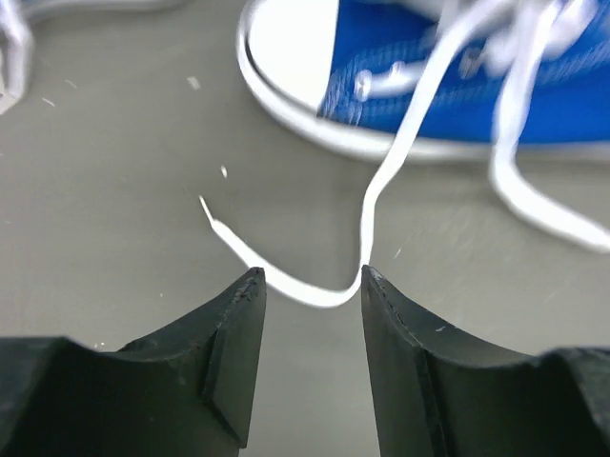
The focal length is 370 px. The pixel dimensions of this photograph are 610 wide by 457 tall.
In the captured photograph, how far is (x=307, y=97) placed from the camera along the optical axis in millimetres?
191

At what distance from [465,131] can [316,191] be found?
0.088 meters

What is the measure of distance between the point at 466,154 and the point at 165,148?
18.3cm

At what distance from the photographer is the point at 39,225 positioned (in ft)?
0.835

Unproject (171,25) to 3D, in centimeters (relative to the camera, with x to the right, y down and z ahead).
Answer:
(-9.1, -13.4, 24.2)

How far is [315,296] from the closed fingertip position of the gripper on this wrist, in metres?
0.077

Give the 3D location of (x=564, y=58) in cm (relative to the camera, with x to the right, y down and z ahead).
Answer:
(10.9, -7.3, 15.8)

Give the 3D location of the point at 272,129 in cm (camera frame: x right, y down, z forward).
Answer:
(-2.3, -6.1, 23.0)

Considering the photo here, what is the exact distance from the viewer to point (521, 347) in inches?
8.09

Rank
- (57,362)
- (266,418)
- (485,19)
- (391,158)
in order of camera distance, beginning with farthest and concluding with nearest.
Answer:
(266,418) > (391,158) > (485,19) > (57,362)

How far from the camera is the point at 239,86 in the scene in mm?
234

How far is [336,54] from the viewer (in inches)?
7.26

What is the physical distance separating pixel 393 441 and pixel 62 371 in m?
0.079

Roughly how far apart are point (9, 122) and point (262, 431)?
0.273 metres

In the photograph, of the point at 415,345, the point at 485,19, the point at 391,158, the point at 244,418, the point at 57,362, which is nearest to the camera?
the point at 57,362

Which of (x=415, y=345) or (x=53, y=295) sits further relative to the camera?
(x=53, y=295)

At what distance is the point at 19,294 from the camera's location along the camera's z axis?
256 millimetres

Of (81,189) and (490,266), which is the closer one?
(490,266)

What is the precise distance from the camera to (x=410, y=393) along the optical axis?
7.4 centimetres

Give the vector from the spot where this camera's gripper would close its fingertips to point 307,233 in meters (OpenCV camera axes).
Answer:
(-0.003, -0.016, 0.076)

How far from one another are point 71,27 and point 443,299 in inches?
11.95

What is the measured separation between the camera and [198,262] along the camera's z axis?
236 mm

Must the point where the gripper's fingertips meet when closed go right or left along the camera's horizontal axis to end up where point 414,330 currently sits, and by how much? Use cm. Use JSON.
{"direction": "right", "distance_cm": 2.3}

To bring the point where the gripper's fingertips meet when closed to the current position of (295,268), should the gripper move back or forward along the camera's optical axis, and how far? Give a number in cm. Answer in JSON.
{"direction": "forward", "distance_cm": 7.7}

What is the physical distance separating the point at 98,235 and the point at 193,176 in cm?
7.7

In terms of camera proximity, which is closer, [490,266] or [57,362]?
[57,362]

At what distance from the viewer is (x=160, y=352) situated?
65mm
